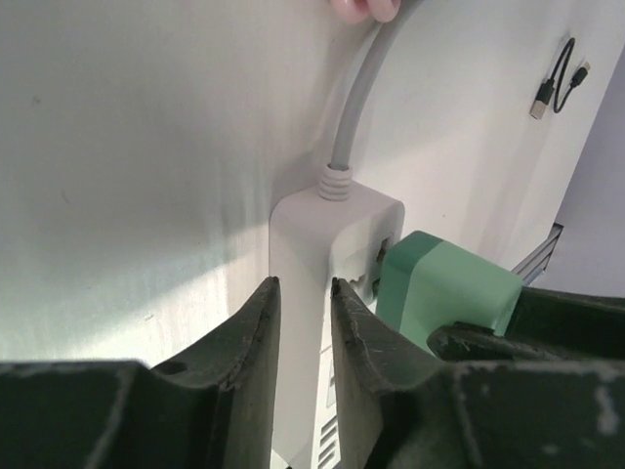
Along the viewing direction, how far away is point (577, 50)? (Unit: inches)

Around 14.2 in.

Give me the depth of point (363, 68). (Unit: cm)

15.7 cm, roughly.

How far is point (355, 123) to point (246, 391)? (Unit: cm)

About 11.7 cm apart.

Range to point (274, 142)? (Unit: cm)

It's about 14.8 cm away.

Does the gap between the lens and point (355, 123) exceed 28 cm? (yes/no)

no

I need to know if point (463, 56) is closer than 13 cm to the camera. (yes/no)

no

